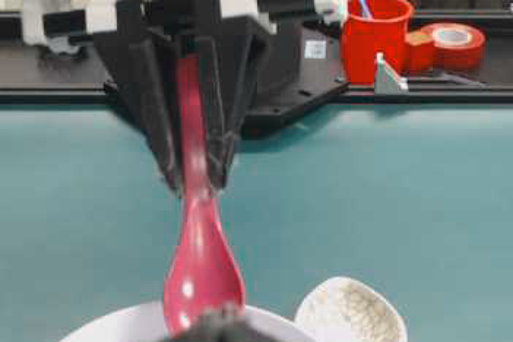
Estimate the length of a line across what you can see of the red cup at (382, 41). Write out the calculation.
True size ≈ 5.7 cm
Endpoints: (342, 34), (404, 45)
Size in pixels = √((404 - 342)² + (45 - 34)²) = 63 px
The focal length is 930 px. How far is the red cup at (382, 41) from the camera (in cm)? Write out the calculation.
Depth = focal length × true size / size in pixels = 930 × 5.7 / 63 = 84.1 cm
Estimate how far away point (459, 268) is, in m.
0.615
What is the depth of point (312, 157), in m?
0.732
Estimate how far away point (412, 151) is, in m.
0.742
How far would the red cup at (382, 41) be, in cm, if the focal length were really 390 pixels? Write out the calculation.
Depth = focal length × true size / size in pixels = 390 × 5.7 / 63 = 35.3 cm
